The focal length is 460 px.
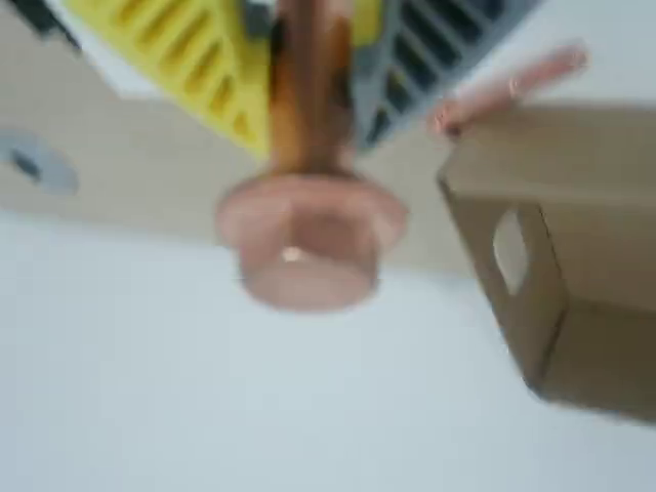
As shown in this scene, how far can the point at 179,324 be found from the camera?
1.387 ft

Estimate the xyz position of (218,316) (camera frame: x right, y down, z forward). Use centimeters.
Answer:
(-9.9, 6.2, 42.1)

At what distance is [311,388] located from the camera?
418mm

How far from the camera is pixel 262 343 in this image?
0.420 m

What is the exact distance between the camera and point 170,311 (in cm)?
42.4

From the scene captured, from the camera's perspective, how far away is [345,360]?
0.417 m

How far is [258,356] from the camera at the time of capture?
420mm

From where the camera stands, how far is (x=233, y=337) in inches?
16.57

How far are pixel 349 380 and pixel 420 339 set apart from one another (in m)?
0.074

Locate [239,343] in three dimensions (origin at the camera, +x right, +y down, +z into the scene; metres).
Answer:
(-0.080, 0.087, 0.421)

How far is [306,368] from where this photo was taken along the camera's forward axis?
0.419 meters

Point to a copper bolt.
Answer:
(308,241)
